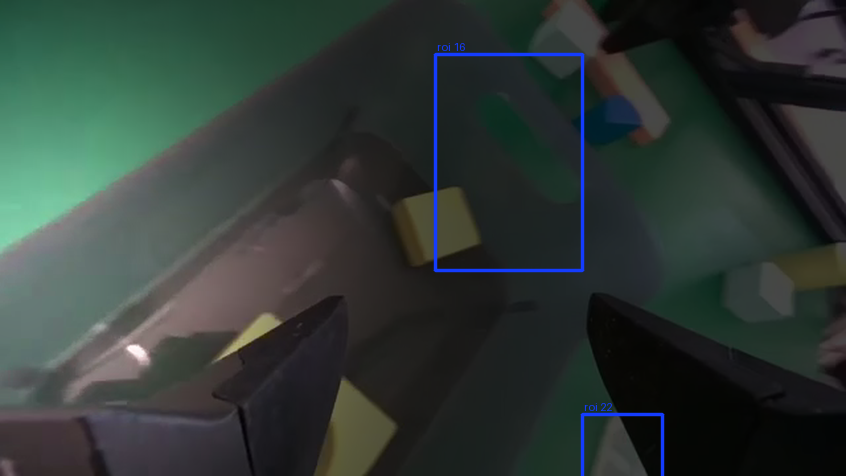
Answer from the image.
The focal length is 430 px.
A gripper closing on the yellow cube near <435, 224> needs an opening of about 3.6 centimeters.
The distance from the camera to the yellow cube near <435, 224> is 19.8 centimeters.
